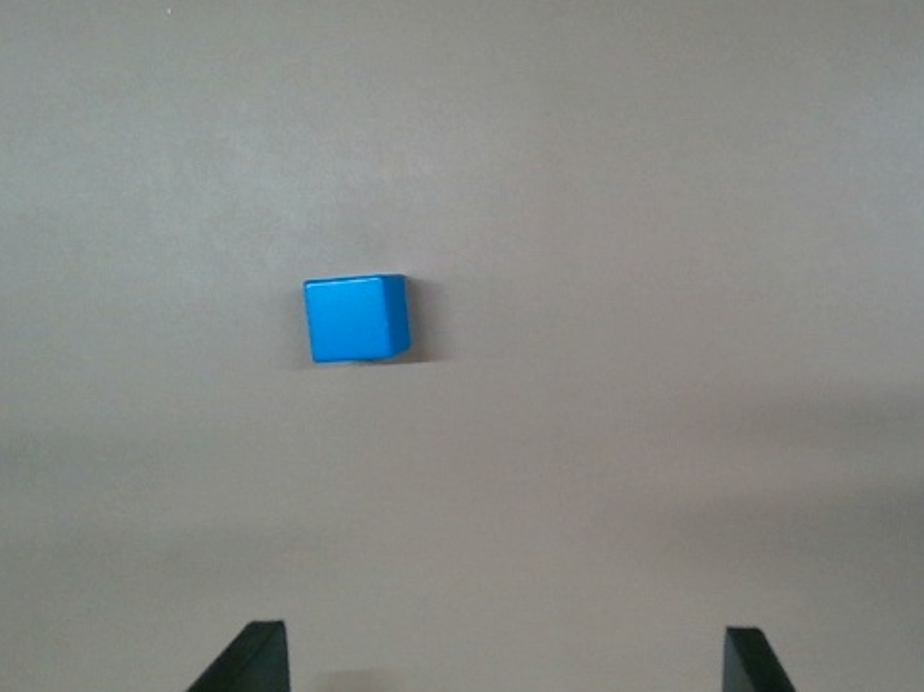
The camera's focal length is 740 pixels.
Q: How far apart are the jaw tips and the blue block at pixel column 355, row 313? Tell me briefly.
A: My estimate: 0.317 m.
